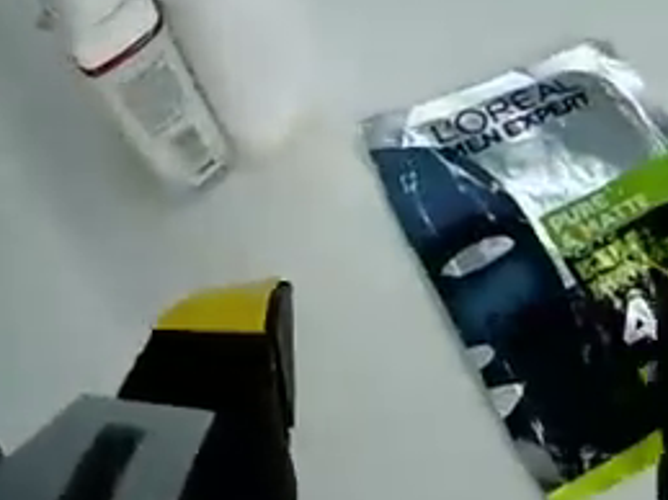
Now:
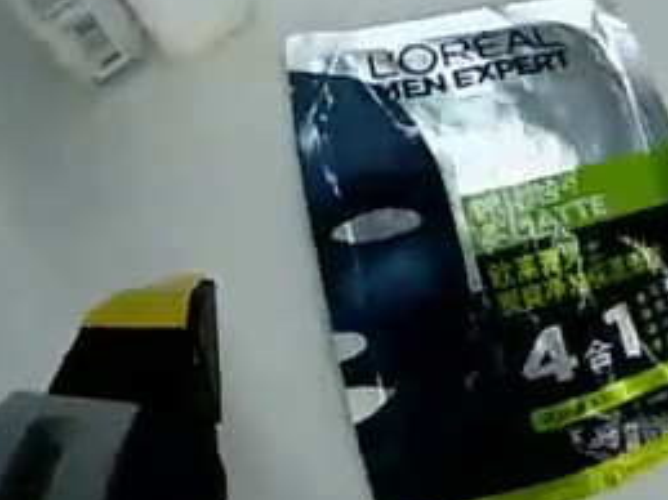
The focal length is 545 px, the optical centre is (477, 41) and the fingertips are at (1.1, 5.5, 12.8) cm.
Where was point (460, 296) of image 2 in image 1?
[559, 293]
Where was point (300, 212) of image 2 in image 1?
[412, 259]
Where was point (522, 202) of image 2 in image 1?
[585, 211]
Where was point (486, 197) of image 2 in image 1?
[557, 213]
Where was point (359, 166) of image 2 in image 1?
[450, 213]
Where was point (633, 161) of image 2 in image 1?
[657, 162]
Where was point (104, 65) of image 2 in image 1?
[200, 172]
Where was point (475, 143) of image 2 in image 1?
[537, 175]
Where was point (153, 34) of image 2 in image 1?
[237, 140]
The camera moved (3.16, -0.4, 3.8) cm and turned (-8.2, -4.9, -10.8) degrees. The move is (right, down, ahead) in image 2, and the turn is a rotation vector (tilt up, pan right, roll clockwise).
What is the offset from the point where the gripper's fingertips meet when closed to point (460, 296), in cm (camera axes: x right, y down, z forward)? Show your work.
Same point in image 1: (559, 293)
Lens distortion: large, but it has little effect on this depth
With the camera's turn undone = (559, 293) rotated by (8.2, 4.9, 10.8) degrees = (561, 221)
Shift in x = 561 - 460 = 101 px
Pixels from centre = 561 - 477 = 84 px
Depth = (focal length × move right - pixels from centre × move ahead) / shift = (545 × 3.16 - 84 × 3.8) / 101 = (1722.2 - 319.2) / 101 = 1403 / 101 = 13.9 cm
Right of the camera ≈ -0.5 cm
Down from the camera ≈ 7.1 cm
From the fingertips = (right, down, depth) - fingertips = (-0.5, 7.1, 13.9) - (1.1, 5.5, 12.8) = (-1.6, 1.6, 1.1) cm
Would closing now pinch that exact spot? maybe
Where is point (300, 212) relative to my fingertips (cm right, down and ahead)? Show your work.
Same point in image 1: (412, 259)
Lens distortion: large, but it has little effect on this depth
With the camera's turn undone = (412, 259) rotated by (8.2, 4.9, 10.8) degrees = (430, 161)
Shift in x = 430 - 300 = 130 px
Pixels from centre = 430 - 477 = -47 px
Depth = (focal length × move right - pixels from centre × move ahead) / shift = (545 × 3.16 - (-47) × 3.8) / 130 = (1722.2 - (-178.6)) / 130 = 1900.8 / 130 = 14.6 cm
Right of the camera ≈ -5.1 cm
Down from the camera ≈ 5.0 cm
From the fingertips = (right, down, depth) - fingertips = (-5.1, 5.0, 14.6) - (1.1, 5.5, 12.8) = (-6.2, -0.5, 1.8) cm
Would closing now pinch that exact spot? no
